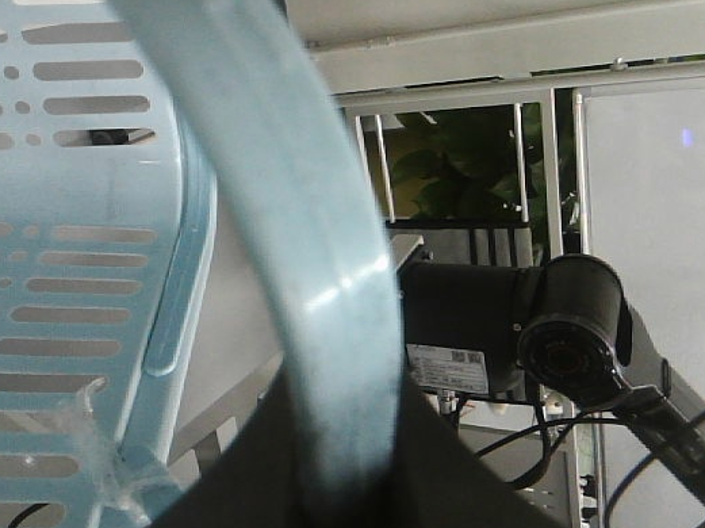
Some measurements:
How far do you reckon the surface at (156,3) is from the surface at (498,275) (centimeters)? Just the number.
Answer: 39.4
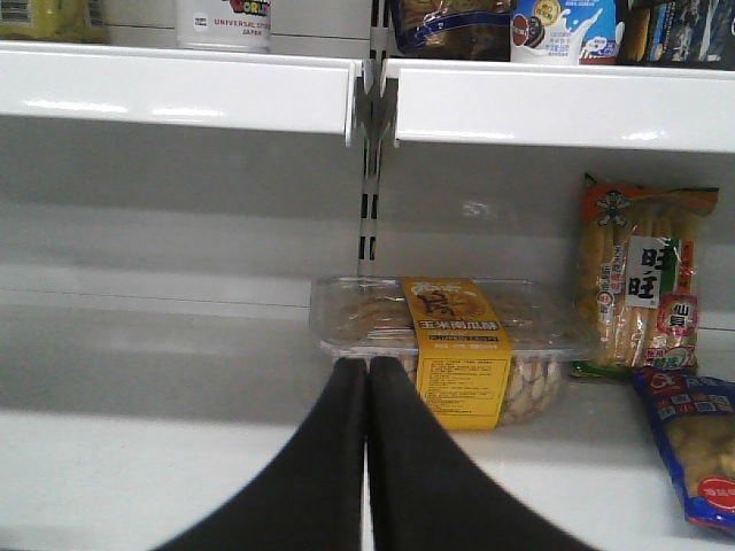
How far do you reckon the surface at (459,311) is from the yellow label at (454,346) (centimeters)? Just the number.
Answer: 5.5
